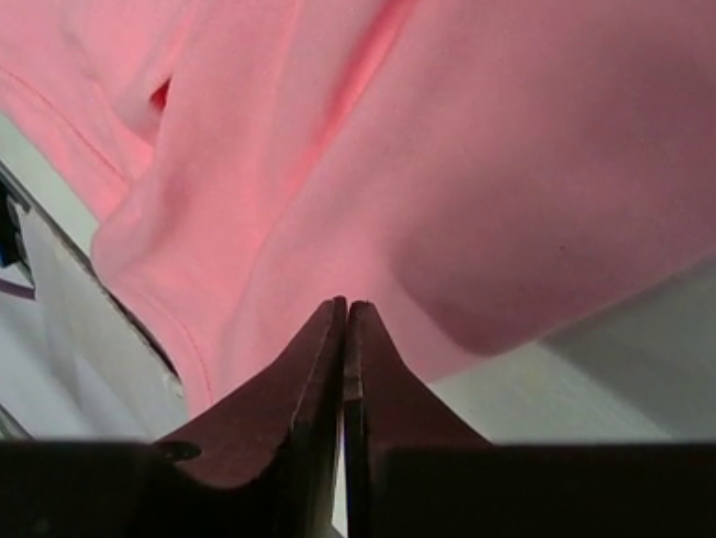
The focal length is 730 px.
Can you tell how far pixel (591,182) is from the camera?
A: 23 cm B: 11 cm
B
Can you tell how far pixel (66,232) is from the camera?
A: 71 cm B: 33 cm C: 155 cm
B
Can you tell how far pixel (507,167) is from the camera?
A: 12 cm B: 6 cm C: 24 cm
A
Can you tell how far pixel (333,90) is from the camera?
A: 14 cm B: 28 cm
A
Can you tell how far pixel (283,226) is from the camera?
A: 35 cm B: 17 cm
B
